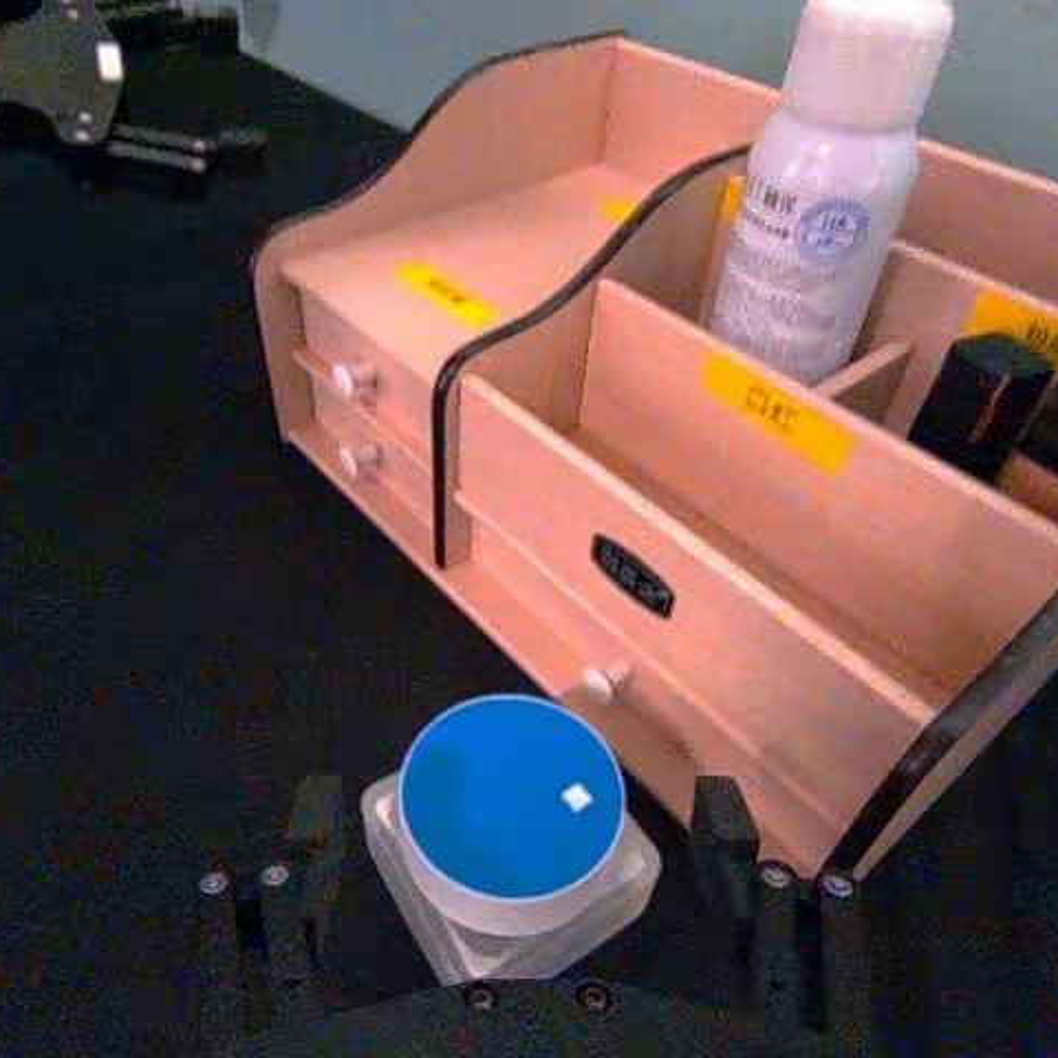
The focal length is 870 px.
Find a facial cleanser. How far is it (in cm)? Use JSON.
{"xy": [825, 186], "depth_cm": 22.4}
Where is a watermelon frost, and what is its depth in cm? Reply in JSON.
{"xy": [510, 814], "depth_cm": 20.1}
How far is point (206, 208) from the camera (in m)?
0.558
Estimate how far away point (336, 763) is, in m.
0.272
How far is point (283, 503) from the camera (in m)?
0.357
